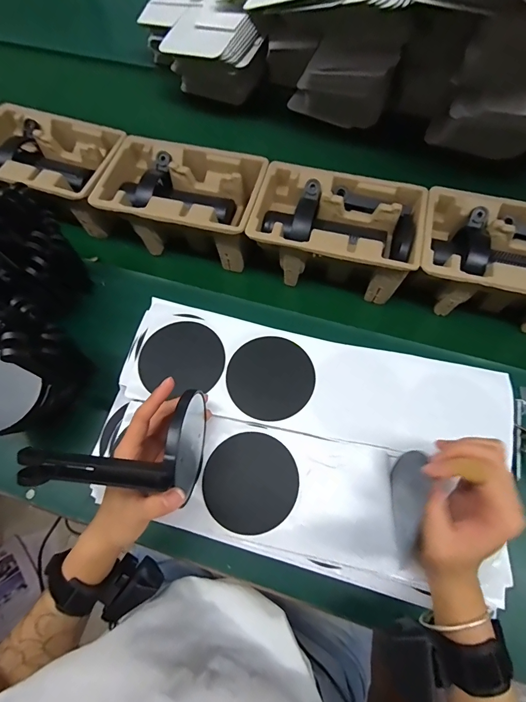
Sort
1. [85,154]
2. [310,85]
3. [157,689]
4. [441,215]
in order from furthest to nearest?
[310,85] > [85,154] > [441,215] > [157,689]

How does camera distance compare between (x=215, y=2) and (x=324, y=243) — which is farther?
(x=215, y=2)

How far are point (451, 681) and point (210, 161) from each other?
64.5 cm

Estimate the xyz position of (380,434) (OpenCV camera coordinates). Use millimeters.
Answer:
(120, 85, 373)

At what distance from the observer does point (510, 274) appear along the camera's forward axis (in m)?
0.440

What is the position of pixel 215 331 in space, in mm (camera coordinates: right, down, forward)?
(-55, -23, 424)

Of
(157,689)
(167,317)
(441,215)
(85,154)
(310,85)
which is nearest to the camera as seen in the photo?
(157,689)

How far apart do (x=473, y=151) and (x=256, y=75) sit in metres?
0.436

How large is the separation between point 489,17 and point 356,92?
0.656 ft

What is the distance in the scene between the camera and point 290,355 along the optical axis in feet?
1.344

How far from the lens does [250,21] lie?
2.229 feet

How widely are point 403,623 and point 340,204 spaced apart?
1.557 ft

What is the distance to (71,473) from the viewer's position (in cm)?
27.3

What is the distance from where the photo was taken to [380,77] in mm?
614

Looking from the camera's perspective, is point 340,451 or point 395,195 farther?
point 395,195

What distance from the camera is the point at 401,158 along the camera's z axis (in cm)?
74.0

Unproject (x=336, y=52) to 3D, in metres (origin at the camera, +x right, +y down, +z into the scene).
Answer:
(0.128, -0.519, 0.638)

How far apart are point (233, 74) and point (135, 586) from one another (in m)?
0.819

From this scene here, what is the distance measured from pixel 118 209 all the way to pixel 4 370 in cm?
25.4

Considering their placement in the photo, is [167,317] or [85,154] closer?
[167,317]

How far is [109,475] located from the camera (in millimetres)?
276

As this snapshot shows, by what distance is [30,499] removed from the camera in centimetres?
45.1

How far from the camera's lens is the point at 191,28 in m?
0.694
